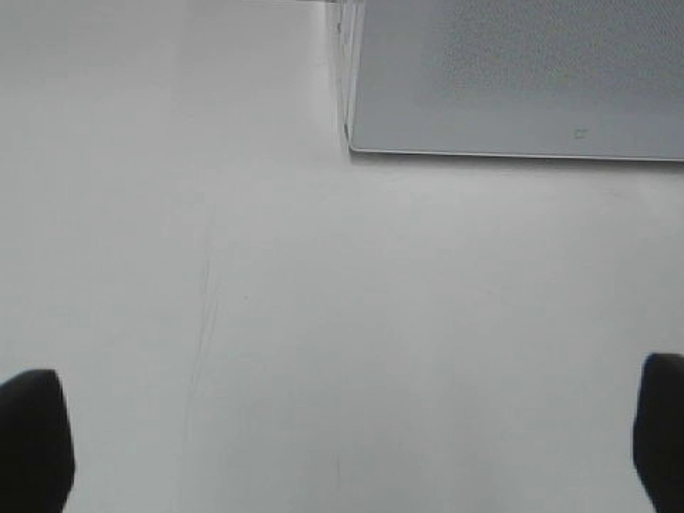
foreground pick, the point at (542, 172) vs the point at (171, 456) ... The point at (171, 456)
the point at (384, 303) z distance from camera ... 45.5 cm
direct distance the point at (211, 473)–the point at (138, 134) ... 28.9 cm
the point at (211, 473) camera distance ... 37.7 cm
